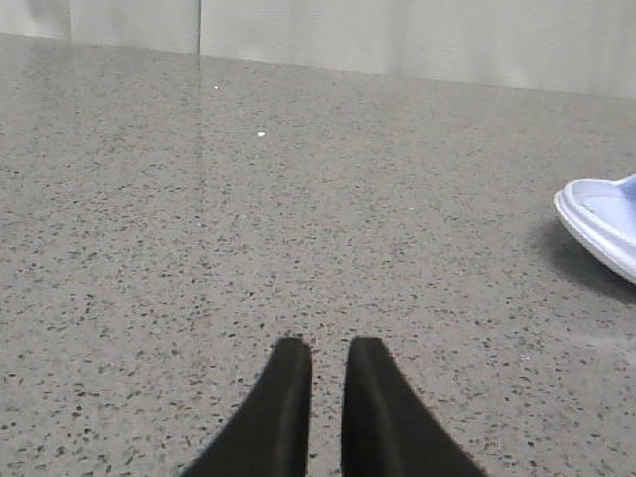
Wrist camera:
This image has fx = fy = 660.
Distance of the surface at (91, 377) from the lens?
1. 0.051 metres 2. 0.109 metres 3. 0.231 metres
3
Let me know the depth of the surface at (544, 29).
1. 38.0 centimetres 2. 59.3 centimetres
2
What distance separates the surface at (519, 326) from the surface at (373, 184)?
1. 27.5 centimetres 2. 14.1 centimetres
2
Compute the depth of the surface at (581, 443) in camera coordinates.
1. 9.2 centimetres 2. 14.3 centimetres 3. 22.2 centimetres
3
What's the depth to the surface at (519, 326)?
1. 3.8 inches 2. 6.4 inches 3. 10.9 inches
3
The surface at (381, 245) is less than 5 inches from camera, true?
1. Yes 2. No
2
